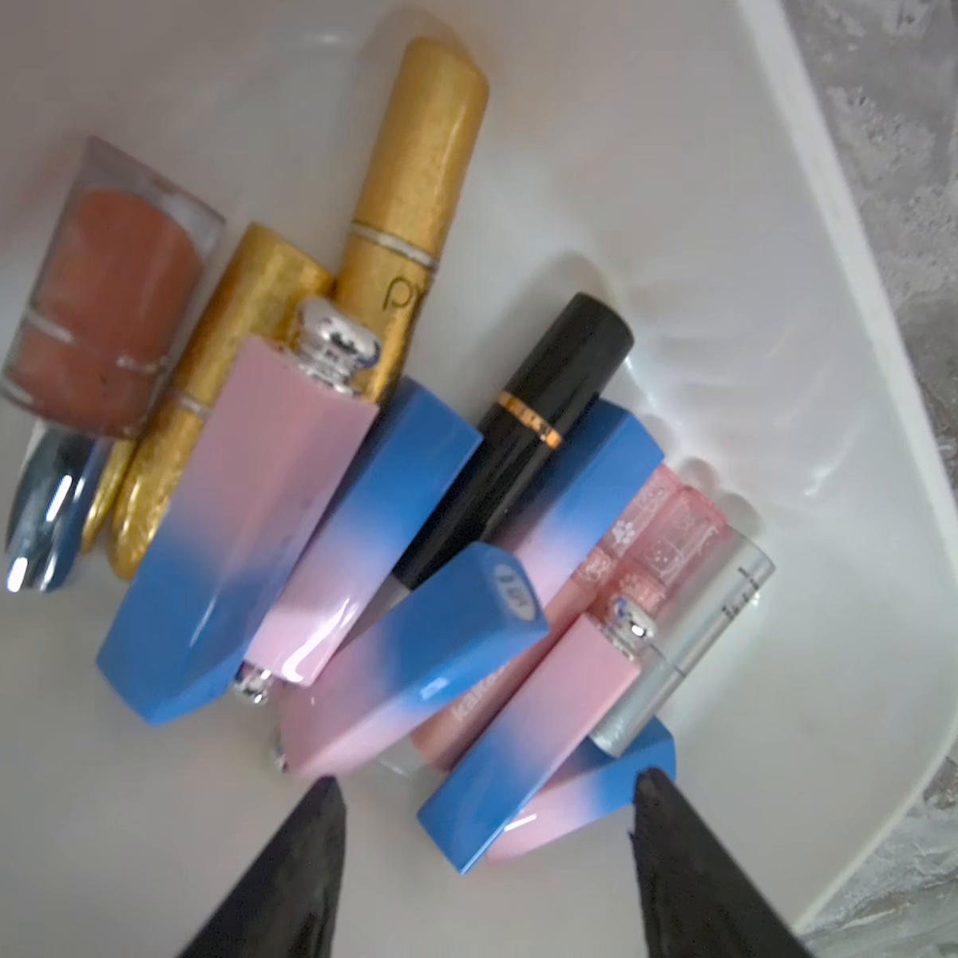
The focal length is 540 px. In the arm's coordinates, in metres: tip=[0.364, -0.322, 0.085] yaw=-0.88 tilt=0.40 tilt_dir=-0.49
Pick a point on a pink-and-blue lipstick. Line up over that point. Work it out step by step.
Pink-and-blue lipstick: at (575, 801)
Where the gripper would land: (448, 698)
Error right in the image: about 0.047 m
Error up in the image: about -0.064 m
Image right, in the arm's axes = (cos(yaw), sin(yaw)) = (cos(-0.88), sin(-0.88)) = (0.637, -0.771)
Image up, in the arm's axes = (-sin(yaw), cos(yaw)) = (0.771, 0.637)
Move = error right * image right + error up * image up = 0.047 * (0.637, -0.771) + (-0.064) * (0.771, 0.637) = (-0.019, -0.077) m
Goal = tip + move = (0.364, -0.322) + (-0.019, -0.077) = (0.345, -0.399) m
Length of the move = sqrt((-0.019)^2 + (-0.077)^2) = 0.079 m
Lined up already (within 0.02 m)? 0.079 >= 0.02, so no
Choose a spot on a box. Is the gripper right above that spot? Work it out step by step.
Box: at (898, 416)
Where the gripper would land: (448, 698)
Error right in the image: about 0.082 m
Error up in the image: about 0.058 m
Image right, in the arm's axes = (cos(yaw), sin(yaw)) = (cos(-0.88), sin(-0.88)) = (0.637, -0.771)
Image up, in the arm's axes = (-sin(yaw), cos(yaw)) = (0.771, 0.637)
Move = error right * image right + error up * image up = 0.082 * (0.637, -0.771) + 0.058 * (0.771, 0.637) = (0.097, -0.026) m
Goal = tip + move = (0.364, -0.322) + (0.097, -0.026) = (0.461, -0.348) m
Length of the move = sqrt(0.097^2 + (-0.026)^2) = 0.100 m
Lined up (within 0.02 m)? 0.100 >= 0.02, so no
